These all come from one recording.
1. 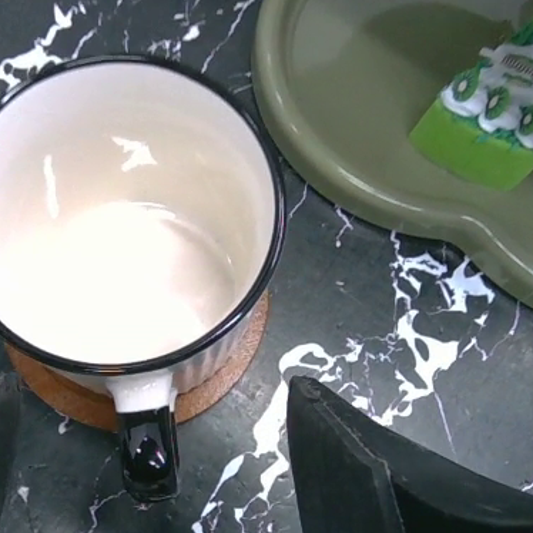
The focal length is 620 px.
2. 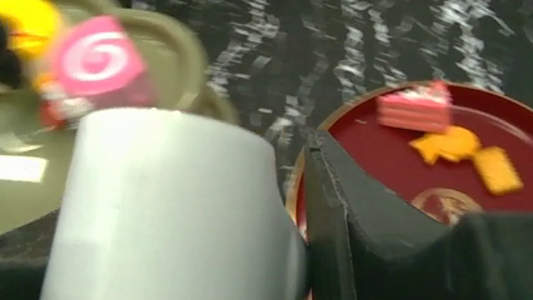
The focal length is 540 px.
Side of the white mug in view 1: left.
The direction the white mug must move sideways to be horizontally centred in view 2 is right.
